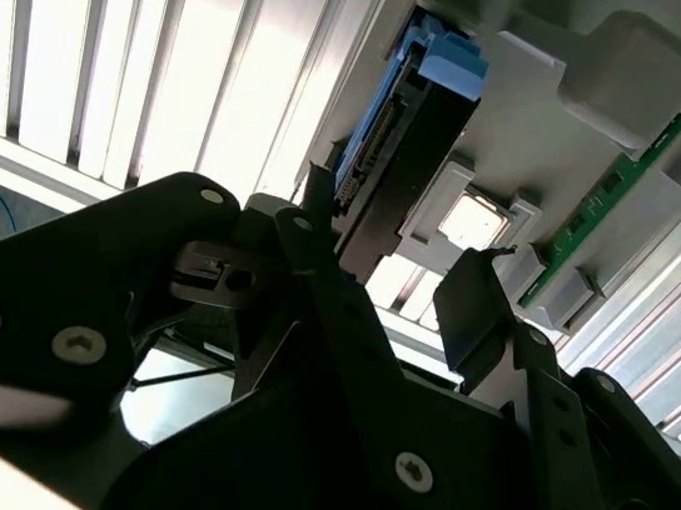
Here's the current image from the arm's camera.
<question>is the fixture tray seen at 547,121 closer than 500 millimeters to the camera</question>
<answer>Yes</answer>
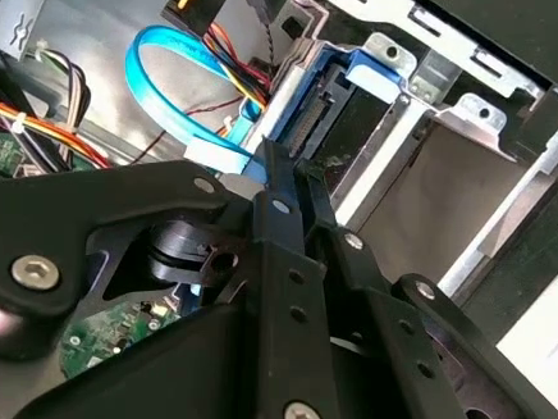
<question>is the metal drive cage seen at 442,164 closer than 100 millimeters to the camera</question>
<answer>No</answer>
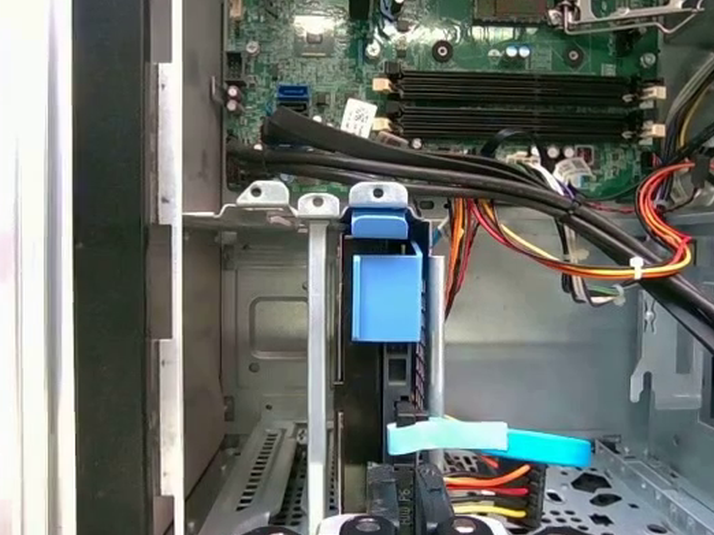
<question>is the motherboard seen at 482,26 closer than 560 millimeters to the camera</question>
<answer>Yes</answer>
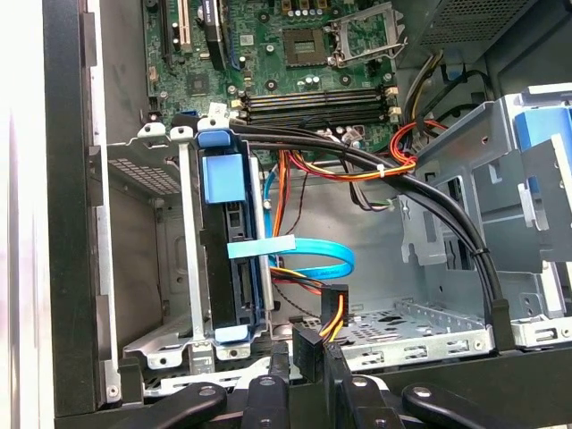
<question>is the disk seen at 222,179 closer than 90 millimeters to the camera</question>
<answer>No</answer>
